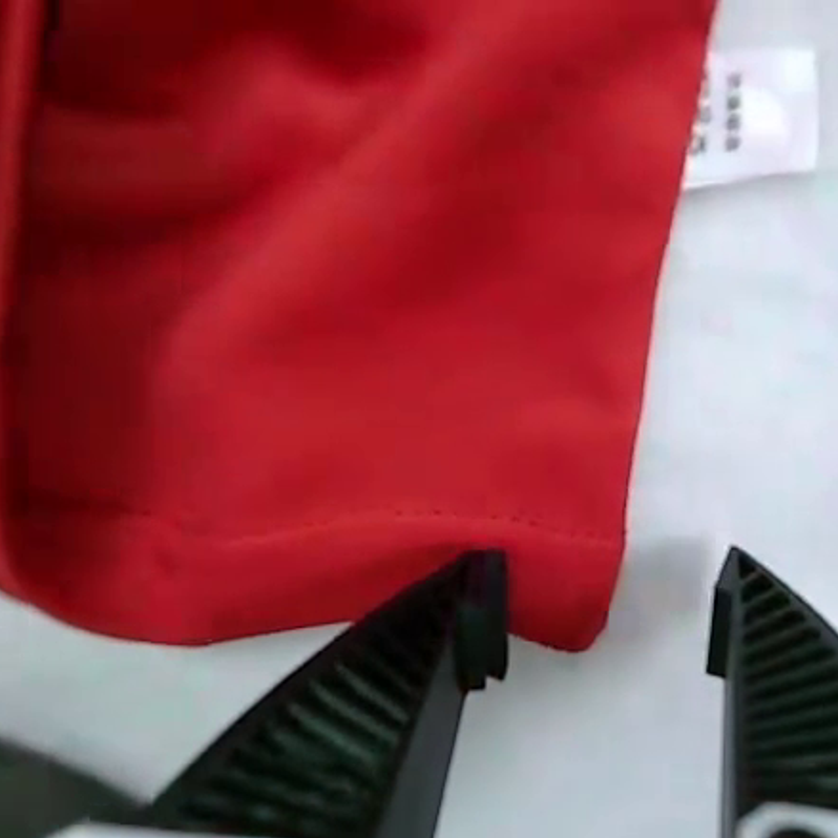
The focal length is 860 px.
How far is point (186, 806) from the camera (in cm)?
8.2
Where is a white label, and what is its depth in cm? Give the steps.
Location: (749, 119)
Edge pixels: (695, 119), (819, 119)
Span in the image = 819 − 695 = 124 px
Real span ≈ 1.5 cm
Distance = focal length × real span / span in the image = 860 × 1.5 / 124 = 10.4 cm
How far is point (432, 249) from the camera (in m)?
0.11
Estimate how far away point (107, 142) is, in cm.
10.5
